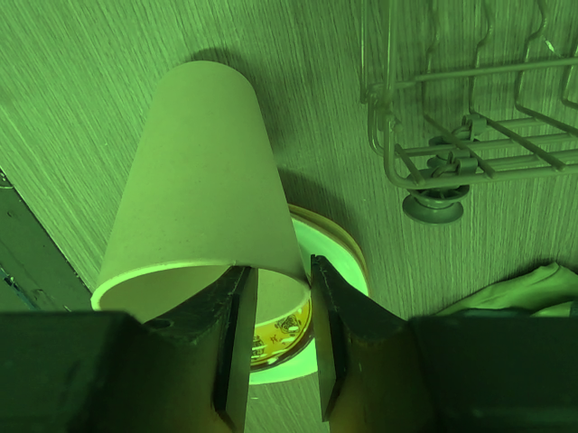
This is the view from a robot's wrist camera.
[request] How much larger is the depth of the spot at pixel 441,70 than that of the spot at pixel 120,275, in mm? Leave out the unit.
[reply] 107
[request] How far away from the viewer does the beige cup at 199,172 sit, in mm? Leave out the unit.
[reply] 134
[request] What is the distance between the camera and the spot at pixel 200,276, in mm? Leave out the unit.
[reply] 171
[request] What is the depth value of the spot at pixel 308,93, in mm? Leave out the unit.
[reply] 224
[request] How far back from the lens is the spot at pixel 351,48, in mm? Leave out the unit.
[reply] 210
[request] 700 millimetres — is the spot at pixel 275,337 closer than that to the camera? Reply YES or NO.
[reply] YES.
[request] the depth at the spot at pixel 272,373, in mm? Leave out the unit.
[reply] 322
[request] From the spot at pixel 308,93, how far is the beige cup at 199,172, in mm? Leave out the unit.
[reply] 118
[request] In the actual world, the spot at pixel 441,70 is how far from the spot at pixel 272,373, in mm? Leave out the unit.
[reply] 279
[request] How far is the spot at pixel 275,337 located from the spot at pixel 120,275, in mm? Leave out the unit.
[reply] 216
